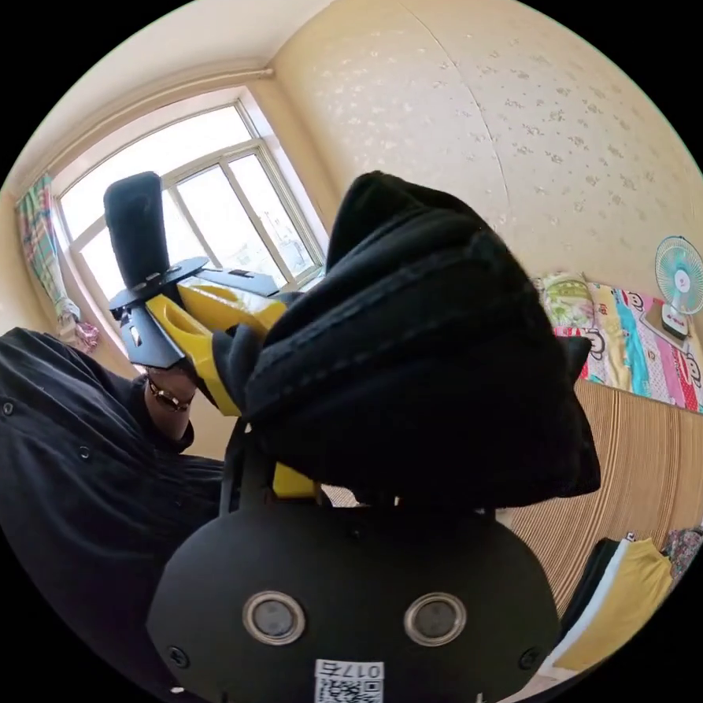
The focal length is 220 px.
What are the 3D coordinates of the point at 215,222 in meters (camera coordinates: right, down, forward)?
(-1.117, -1.062, 1.427)

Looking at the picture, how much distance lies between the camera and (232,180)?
4.606 feet

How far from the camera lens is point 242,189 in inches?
58.39

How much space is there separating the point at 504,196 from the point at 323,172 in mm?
1521

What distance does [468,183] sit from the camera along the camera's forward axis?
3.369ft

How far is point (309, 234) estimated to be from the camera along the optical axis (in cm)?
189.6

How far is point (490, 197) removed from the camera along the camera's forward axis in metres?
0.990

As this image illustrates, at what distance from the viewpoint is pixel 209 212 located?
137.7 cm

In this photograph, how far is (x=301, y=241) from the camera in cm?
193.3

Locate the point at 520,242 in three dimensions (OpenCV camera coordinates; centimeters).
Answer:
(105.4, -69.7, 103.1)

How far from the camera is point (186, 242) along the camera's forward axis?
52.22 inches

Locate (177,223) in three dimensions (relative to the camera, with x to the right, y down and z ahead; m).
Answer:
(-1.369, -1.011, 1.240)

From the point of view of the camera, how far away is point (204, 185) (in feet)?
4.192
